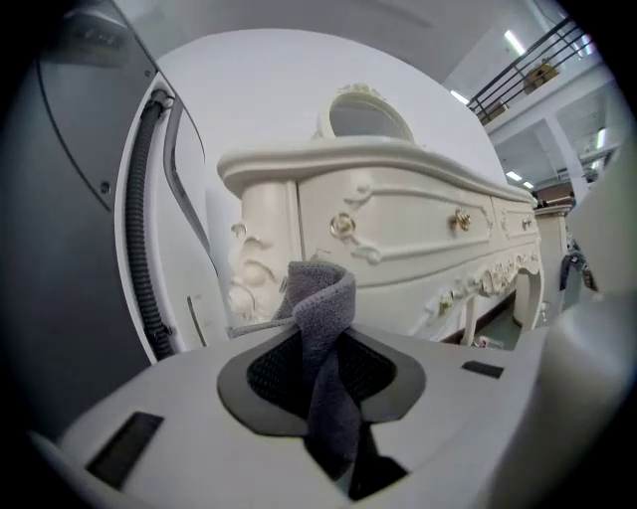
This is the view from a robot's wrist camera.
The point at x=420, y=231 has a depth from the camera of 6in.
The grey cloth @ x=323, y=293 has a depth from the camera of 3in.
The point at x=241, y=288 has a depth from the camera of 5in.
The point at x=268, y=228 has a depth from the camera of 6in.
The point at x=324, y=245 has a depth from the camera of 6in.
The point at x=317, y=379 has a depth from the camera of 3in.
